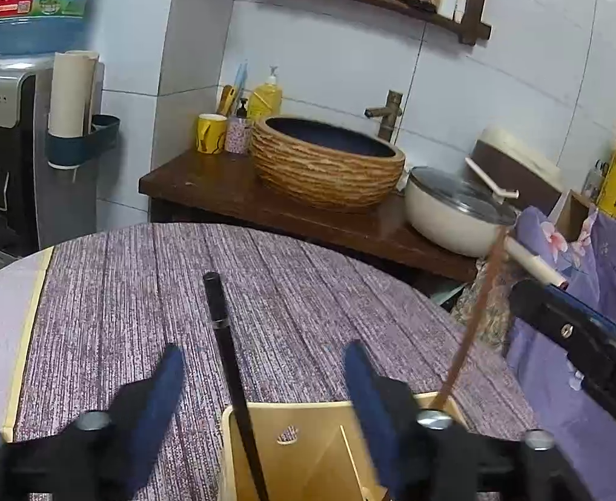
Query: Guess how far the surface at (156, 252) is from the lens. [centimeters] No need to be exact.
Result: 53 cm
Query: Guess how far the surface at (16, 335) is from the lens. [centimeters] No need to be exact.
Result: 31 cm
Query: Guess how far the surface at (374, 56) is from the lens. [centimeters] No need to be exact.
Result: 101 cm
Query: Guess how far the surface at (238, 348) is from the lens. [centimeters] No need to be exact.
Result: 41 cm
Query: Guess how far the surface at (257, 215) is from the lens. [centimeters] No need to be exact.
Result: 77 cm
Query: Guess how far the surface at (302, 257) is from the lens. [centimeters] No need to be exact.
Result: 63 cm
